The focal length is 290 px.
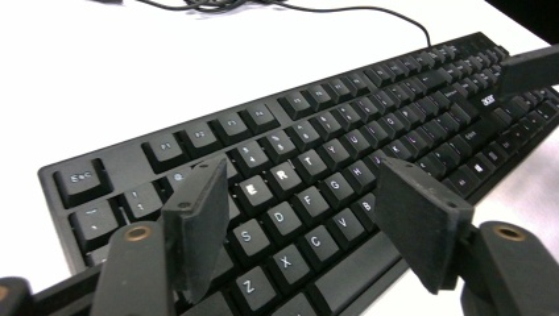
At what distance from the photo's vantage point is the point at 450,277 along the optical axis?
73mm

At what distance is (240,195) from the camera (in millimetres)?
141

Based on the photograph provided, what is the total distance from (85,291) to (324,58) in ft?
0.80

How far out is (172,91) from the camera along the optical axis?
0.19 meters

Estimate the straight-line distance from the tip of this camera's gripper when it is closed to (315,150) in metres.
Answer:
0.06

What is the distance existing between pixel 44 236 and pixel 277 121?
0.417 ft

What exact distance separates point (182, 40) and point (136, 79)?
0.06 metres

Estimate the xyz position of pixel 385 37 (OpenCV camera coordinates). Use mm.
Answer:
(114, -130, 307)

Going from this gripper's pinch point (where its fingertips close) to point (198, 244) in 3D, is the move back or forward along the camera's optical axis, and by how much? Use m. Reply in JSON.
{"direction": "back", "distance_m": 0.042}

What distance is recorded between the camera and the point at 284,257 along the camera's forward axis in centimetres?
13.0

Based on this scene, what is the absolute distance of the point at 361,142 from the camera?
179 mm

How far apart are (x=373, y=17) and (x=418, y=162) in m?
0.22

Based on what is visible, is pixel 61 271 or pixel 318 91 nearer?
pixel 61 271

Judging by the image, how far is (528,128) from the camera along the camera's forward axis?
245mm

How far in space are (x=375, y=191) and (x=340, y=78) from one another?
9.1 centimetres

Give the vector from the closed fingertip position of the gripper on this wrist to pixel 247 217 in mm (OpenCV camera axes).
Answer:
(-25, 22, 27)

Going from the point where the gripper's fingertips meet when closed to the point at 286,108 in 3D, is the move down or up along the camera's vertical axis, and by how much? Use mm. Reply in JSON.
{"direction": "up", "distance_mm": 39}

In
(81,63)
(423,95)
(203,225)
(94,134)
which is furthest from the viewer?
(423,95)

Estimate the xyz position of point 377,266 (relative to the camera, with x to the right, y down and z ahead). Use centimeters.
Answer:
(4.8, 5.3, 14.1)

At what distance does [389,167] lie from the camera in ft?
0.31

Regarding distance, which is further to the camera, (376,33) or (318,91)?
(376,33)

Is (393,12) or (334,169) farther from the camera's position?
(393,12)

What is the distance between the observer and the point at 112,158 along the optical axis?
135 millimetres

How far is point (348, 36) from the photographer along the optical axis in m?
0.29

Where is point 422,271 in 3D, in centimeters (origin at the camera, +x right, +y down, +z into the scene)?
(4.0, 3.2, 8.0)

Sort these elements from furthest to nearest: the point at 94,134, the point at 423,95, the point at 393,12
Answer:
the point at 393,12
the point at 423,95
the point at 94,134

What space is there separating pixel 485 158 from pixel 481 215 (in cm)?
4.1
